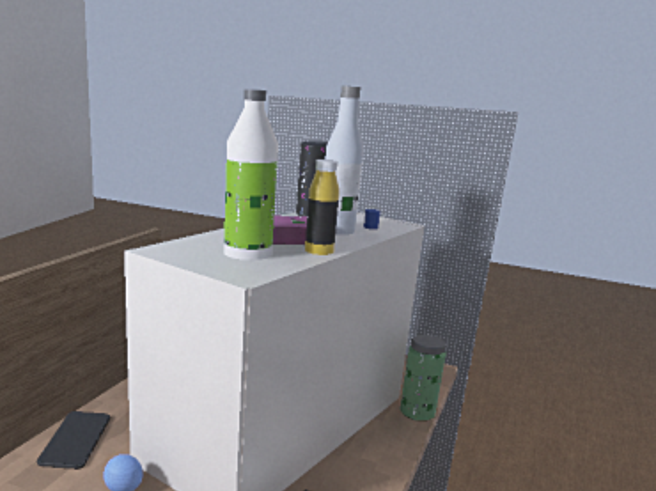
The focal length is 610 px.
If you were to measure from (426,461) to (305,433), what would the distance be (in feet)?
2.91

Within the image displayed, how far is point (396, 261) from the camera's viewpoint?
1.06 m

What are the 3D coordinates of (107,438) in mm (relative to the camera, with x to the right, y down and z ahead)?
(-374, 327, 967)

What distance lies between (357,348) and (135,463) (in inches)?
15.58

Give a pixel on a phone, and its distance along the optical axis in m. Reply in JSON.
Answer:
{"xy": [73, 440], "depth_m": 0.938}

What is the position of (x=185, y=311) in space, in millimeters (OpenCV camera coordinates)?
(-189, 87, 779)

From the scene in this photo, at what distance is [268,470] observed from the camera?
2.764ft

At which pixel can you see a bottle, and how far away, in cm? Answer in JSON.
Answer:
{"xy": [250, 183], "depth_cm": 80.6}

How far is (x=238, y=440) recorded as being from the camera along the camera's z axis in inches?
30.22

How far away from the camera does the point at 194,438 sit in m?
0.82

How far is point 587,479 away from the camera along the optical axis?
2440 millimetres

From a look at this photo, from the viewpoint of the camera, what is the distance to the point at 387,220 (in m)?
1.15

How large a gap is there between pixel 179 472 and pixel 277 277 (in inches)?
13.36

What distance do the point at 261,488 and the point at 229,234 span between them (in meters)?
0.36

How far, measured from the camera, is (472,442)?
2.61m

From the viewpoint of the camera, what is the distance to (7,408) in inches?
45.93
